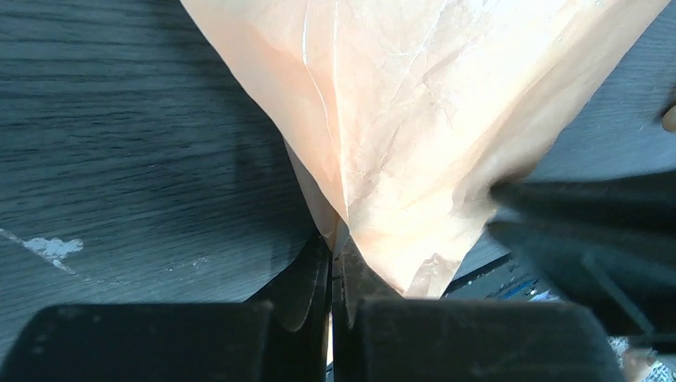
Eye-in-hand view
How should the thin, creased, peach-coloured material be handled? It should be gripped lightly and moved slowly to avoid tearing or creasing it further.
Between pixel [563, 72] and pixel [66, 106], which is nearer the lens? pixel [66, 106]
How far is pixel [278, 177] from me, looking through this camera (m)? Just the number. 0.12
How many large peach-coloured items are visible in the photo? There is one large peach-coloured item.
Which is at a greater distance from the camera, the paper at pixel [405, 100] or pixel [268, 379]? paper at pixel [405, 100]
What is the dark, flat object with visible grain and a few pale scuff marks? A wood-grained surface
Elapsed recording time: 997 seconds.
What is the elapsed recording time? 997 seconds
